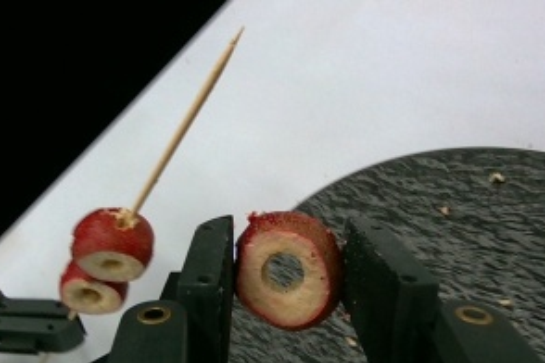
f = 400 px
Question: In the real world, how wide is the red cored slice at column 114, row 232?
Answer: Around 30 millimeters across.

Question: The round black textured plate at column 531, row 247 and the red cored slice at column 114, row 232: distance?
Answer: They're about 165 millimeters apart.

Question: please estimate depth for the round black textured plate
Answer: 161 millimeters, roughly.

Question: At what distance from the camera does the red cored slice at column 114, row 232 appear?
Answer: Somewhere near 153 millimeters.

